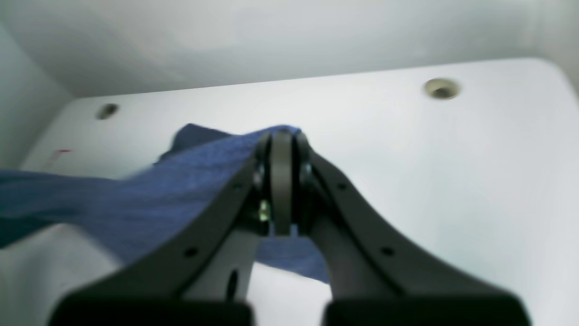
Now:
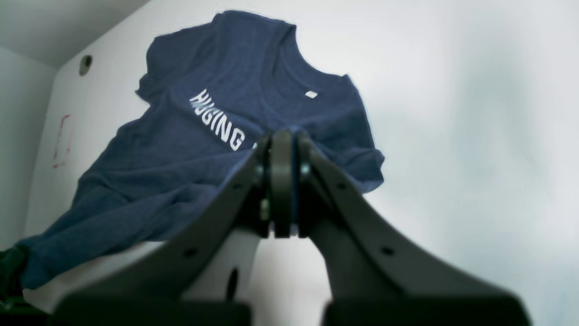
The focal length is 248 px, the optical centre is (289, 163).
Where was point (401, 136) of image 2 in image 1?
hidden
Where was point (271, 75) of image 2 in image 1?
hidden
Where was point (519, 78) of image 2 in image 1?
hidden
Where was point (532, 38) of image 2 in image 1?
[477, 262]
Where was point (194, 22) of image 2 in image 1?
[222, 125]
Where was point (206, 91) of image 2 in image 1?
hidden
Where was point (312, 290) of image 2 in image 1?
out of view
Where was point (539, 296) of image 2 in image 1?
out of view
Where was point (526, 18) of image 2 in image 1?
[475, 245]
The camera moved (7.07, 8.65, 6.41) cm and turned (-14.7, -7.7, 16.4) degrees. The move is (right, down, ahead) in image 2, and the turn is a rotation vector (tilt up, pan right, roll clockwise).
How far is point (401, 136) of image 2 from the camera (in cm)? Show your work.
Same point in image 1: hidden, so can't triangulate
Depth by eye ≈ 26.3 cm
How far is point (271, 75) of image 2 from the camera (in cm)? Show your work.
Same point in image 1: hidden, so can't triangulate
Depth by eye ≈ 36.2 cm
